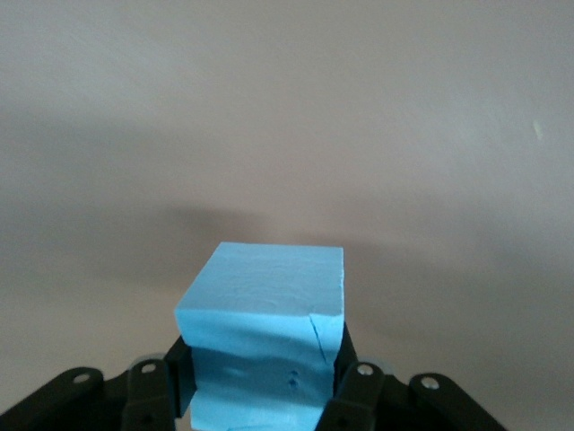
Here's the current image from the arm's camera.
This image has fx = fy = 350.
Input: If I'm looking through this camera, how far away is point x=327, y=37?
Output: About 24.1 centimeters.
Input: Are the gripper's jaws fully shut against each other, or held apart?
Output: The jaws are held apart by something between them.
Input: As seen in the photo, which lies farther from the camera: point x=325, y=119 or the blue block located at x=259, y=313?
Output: Point x=325, y=119.
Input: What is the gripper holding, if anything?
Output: The gripper is holding a light blue block.
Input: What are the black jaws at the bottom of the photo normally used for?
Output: Grasping and holding objects
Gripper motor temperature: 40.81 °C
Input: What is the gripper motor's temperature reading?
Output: 40.81 °C
